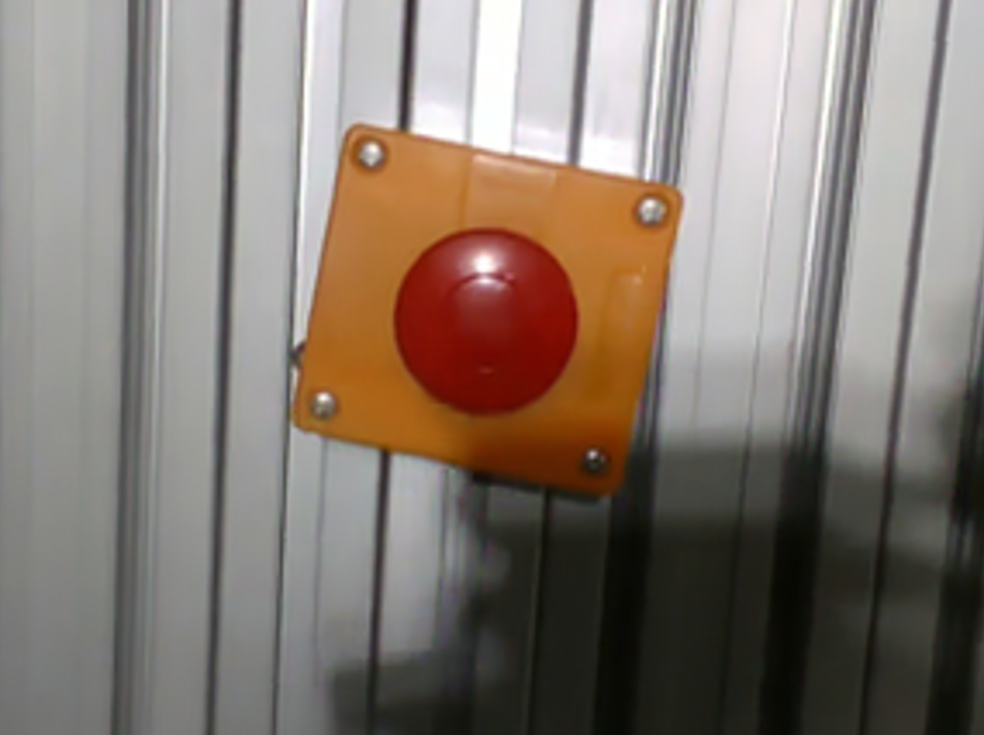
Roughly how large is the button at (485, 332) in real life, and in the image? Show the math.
Physical span ~ 3.9 cm
Edges: (485, 232), (485, 412)
Apparent span = 412 - 232 = 180 px
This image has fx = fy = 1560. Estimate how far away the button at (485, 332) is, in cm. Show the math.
Distance from the camera = focal length * physical span / apparent span = 1560 * 3.9 / 180 = 33.8 cm
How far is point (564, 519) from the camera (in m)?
0.425
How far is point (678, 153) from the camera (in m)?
0.406
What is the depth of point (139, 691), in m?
0.440
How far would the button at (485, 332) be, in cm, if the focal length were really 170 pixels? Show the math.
Distance from the camera = focal length * physical span / apparent span = 170 * 3.9 / 180 = 3.7 cm
